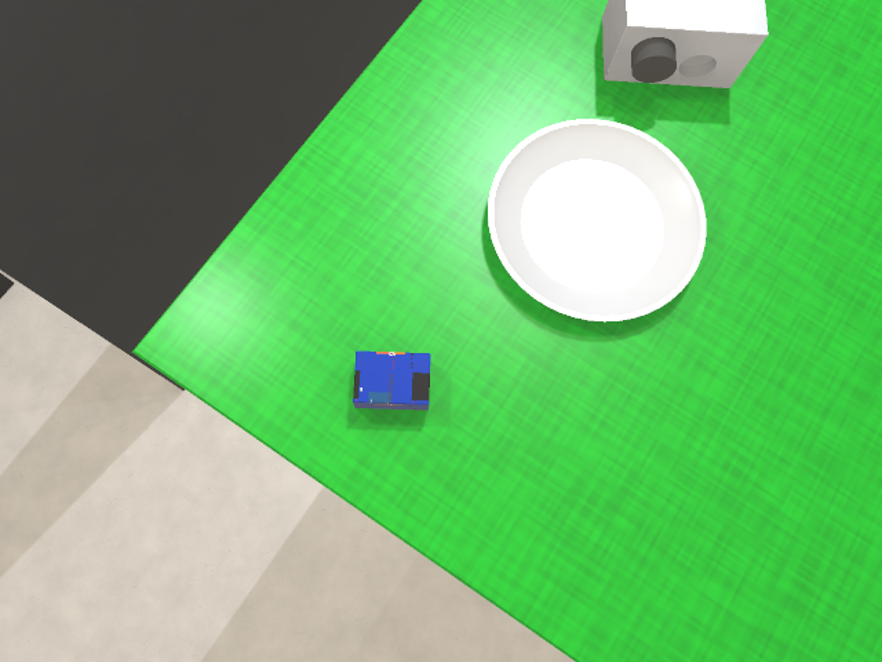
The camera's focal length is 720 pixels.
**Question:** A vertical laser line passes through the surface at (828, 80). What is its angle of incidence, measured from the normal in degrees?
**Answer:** 0°.

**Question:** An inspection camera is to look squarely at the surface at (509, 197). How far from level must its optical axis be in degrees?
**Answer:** 58°.

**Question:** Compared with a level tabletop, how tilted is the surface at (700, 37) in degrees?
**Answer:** 89°.

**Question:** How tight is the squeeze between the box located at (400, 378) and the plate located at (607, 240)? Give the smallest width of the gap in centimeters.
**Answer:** 9 cm.

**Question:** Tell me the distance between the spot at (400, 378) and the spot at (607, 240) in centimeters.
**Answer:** 21 cm.

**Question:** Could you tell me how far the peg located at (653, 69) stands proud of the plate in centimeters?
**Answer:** 2 cm.

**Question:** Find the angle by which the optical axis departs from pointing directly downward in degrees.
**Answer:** 16°.

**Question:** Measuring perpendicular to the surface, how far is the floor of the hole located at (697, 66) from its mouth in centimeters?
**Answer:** 1 cm.

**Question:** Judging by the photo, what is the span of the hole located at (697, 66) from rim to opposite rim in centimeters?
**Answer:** 3 cm.

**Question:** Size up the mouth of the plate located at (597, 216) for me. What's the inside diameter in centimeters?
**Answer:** 17 cm.

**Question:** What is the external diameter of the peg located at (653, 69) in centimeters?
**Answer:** 4 cm.

